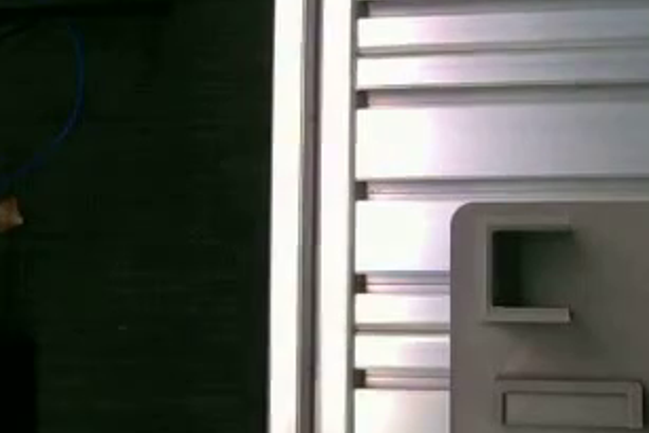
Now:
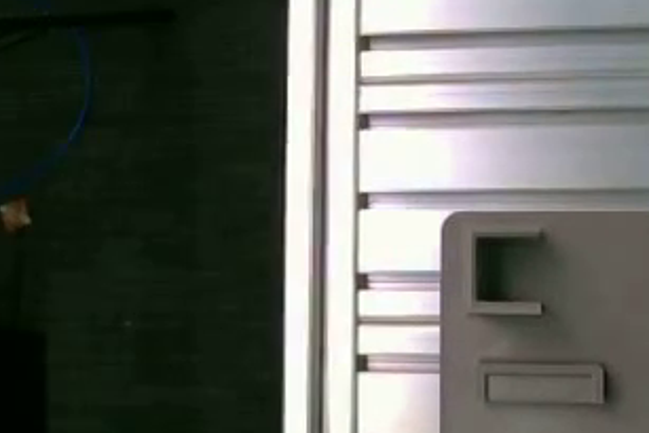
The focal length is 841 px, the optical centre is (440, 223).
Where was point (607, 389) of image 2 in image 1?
[647, 411]
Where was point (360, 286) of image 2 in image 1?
[357, 288]
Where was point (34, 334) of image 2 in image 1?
[26, 338]
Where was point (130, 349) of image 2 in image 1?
[124, 354]
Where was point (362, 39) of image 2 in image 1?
[360, 4]
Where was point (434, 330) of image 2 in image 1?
[443, 340]
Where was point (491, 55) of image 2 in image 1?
[507, 22]
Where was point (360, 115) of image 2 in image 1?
[357, 91]
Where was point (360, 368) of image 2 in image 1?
[357, 384]
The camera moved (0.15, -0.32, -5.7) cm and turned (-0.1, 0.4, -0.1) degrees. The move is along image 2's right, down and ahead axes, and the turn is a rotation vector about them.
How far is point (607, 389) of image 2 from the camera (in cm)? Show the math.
Match in image 1: (647, 411)
Lens distortion: small
With the camera's turn undone = (647, 411) rotated by (0.1, -0.4, 0.1) degrees = (640, 409)
Disparity in x = 640 - 607 = 33 px
Pixels from centre = 640 - 440 = 200 px
Depth = (focal length * move right - pixels from centre * move ahead) / disparity = (841 * 0.15 - 200 * (-5.7)) / 33 = (126.15 - (-1140)) / 33 = 1266.15 / 33 = 38.4 cm
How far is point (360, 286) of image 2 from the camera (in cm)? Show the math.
Match in image 1: (357, 288)
Lens distortion: small
With the camera's turn undone = (357, 288) rotated by (0.1, -0.4, 0.1) degrees = (351, 286)
Disparity in x = 351 - 360 = -9 px, too small to triangulate
Depth ≈ 41.4 cm
